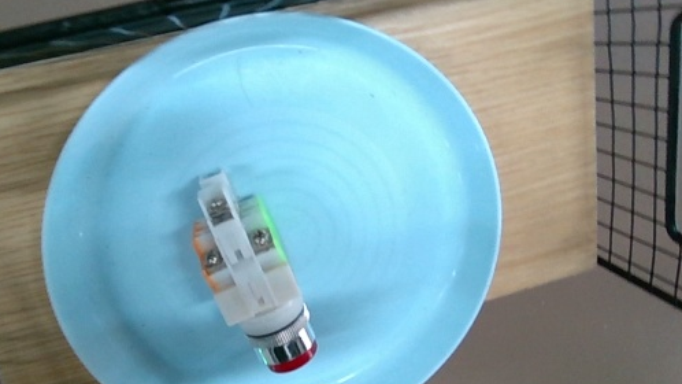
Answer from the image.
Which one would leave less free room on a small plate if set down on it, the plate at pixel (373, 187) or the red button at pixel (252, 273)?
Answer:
the plate
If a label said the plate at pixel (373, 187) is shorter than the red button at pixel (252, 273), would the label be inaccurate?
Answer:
yes
